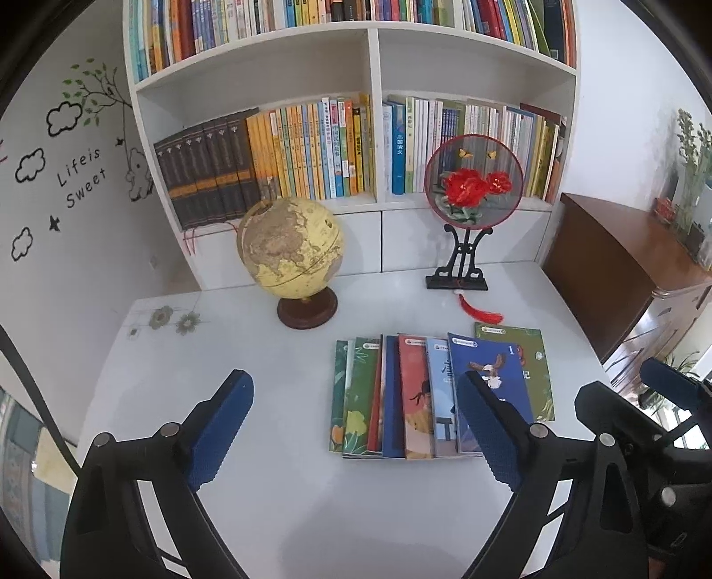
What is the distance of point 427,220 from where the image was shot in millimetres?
606

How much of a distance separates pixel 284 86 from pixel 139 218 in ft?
5.736

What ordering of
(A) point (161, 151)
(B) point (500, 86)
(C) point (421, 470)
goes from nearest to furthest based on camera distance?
(C) point (421, 470)
(A) point (161, 151)
(B) point (500, 86)

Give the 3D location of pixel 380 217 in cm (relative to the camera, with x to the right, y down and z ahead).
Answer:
(6.1, -17.9, 59.6)

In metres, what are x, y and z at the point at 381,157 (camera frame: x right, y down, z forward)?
(0.055, -0.277, 0.494)

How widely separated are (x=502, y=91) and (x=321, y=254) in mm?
719

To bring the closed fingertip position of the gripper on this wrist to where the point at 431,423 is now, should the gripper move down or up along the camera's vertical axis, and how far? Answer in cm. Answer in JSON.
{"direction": "down", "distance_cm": 15.6}

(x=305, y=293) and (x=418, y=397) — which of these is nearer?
(x=418, y=397)

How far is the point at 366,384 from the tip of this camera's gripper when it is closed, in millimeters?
342

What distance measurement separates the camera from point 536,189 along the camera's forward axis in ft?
1.936

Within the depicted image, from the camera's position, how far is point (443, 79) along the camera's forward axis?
0.528m

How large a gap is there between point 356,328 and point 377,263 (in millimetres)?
194

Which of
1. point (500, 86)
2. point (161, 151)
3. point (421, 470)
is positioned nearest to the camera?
point (421, 470)

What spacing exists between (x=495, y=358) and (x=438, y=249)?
31.6 centimetres

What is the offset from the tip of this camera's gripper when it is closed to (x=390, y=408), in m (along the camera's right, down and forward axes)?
(0.059, 0.138, 0.268)

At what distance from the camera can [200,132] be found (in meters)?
0.423

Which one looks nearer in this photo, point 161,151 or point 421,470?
point 421,470

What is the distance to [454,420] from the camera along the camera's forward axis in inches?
14.62

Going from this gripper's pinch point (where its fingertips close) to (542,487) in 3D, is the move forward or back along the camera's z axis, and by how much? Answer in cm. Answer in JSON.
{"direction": "back", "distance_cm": 8.7}

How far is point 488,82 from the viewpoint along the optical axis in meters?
0.521

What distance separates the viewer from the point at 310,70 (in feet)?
1.650

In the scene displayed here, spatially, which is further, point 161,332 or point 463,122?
point 161,332

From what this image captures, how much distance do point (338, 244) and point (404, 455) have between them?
1.181 feet

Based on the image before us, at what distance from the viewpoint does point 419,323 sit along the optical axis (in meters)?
0.571

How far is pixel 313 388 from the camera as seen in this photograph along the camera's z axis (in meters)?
0.476

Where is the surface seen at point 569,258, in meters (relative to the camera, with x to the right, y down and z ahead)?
(0.595, -0.105, 0.575)

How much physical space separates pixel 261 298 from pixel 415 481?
52.9 cm
